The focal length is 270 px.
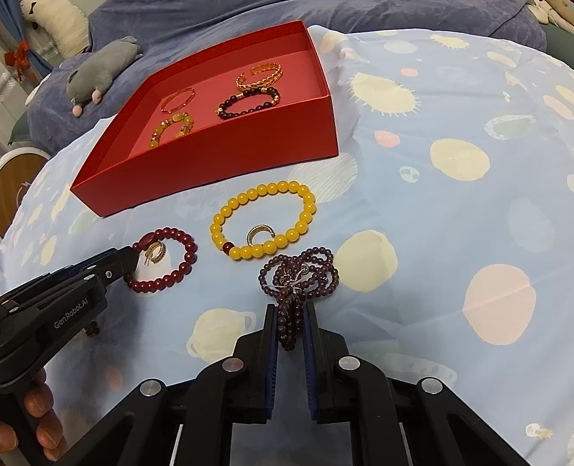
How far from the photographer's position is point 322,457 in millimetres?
90

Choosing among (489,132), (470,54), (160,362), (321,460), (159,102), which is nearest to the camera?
(321,460)

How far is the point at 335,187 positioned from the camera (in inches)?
6.60

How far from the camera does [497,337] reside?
0.311ft

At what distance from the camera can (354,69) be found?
219 mm

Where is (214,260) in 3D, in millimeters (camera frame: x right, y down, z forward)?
(-46, 17, 164)

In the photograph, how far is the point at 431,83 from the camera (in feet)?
0.695

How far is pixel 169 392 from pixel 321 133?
0.528 ft

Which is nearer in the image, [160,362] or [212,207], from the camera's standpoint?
[160,362]

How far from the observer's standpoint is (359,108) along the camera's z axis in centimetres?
18.9

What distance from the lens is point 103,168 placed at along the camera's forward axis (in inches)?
9.33

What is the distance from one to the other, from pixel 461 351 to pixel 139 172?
0.786ft

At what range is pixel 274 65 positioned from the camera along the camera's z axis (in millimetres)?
288

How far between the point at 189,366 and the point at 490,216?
0.199 m

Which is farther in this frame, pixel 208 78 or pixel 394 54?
pixel 208 78

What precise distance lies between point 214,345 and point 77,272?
0.366ft

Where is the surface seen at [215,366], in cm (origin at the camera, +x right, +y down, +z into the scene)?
(-2.3, 4.1, 7.4)

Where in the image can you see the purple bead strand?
(298, 274)
